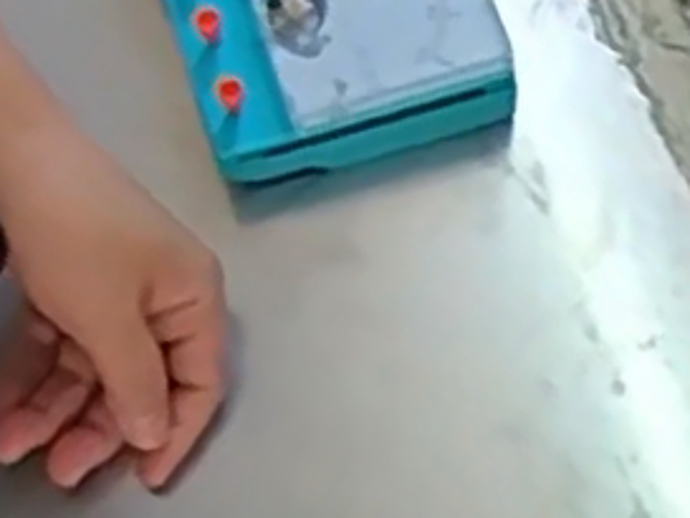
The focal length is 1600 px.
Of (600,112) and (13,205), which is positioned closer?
(13,205)

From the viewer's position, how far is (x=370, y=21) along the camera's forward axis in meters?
0.589

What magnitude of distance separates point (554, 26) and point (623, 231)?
9.3 centimetres

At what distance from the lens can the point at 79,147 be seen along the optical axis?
0.531 meters

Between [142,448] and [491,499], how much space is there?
120mm

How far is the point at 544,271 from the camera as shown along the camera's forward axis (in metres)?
0.587

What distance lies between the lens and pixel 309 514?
54.6 cm

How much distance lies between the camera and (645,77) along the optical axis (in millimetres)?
619

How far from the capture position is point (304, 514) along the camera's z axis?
54.6 centimetres

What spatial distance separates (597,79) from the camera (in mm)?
620

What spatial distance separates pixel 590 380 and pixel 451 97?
11.5cm

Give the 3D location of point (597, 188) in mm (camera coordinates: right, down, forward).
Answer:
(95, -27, 599)

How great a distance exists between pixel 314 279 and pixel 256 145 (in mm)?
53

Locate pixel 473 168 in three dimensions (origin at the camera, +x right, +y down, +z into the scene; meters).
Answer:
(0.049, -0.035, 0.604)

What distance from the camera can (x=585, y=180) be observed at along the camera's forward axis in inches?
23.60

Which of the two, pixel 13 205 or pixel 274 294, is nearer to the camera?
pixel 13 205

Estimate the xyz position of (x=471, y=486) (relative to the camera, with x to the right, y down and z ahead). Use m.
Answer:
(0.044, 0.079, 0.550)

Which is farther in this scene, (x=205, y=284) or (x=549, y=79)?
(x=549, y=79)

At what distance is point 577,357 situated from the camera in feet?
1.869

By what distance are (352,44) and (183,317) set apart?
0.391 feet

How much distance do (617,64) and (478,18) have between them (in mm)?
69
